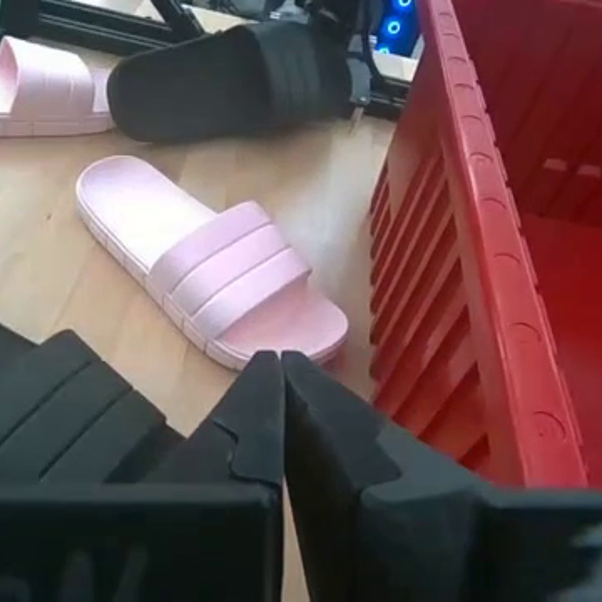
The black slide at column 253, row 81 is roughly 9.5 cm across.
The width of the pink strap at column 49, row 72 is 7.1 cm.
